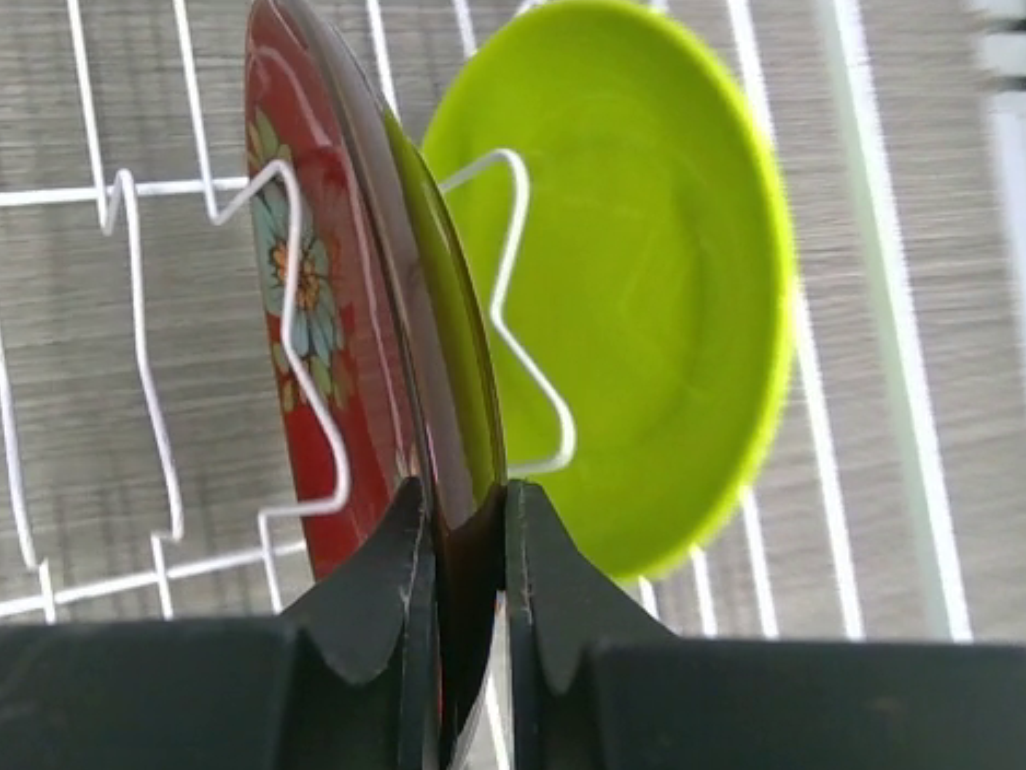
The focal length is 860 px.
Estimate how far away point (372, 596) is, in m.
0.09
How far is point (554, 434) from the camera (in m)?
0.23
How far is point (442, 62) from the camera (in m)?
0.30
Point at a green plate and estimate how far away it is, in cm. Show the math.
Position in the image: (653, 283)
Opposite edges: (545, 4), (725, 516)
Span in pixels = √((725 − 545)² + (516 − 4)²) = 543 px
Actual span ≈ 13.5 cm
Depth = focal length × actual span ÷ span in pixels = 860 × 13.5 ÷ 543 = 21.4 cm
